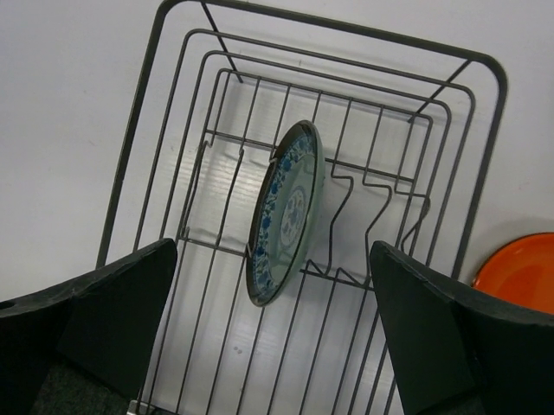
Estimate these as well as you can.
<question>If you cut the photo in half but wanted to keep the part of the dish rack @ (x=407, y=129), which half would you keep, left or right?</question>
<answer>Right.</answer>
<question>If a spotlight crossed the photo starting at the right edge, would it light the orange plate @ (x=516, y=276) before or after lighting the centre?</question>
<answer>Before.</answer>
